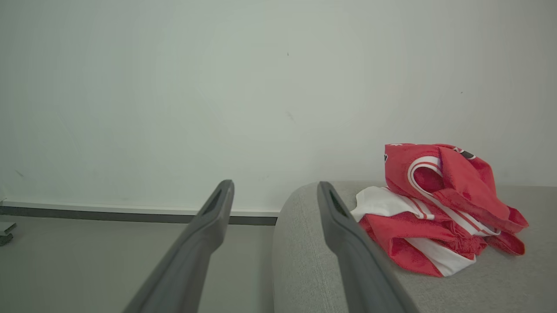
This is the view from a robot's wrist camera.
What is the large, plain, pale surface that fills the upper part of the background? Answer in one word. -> Wall
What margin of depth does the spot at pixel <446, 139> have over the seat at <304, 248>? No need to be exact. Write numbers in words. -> Thirty-six centimetres.
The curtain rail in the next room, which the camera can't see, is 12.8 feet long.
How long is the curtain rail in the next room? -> 12.8 feet
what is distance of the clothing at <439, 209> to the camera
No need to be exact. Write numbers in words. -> Twenty-five centimetres.
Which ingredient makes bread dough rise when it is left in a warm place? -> Yeast
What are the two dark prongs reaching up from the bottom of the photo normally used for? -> They are gripper fingers, used for grasping and holding objects.
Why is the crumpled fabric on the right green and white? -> The crumpled fabric isn't green and white; it is red and white.
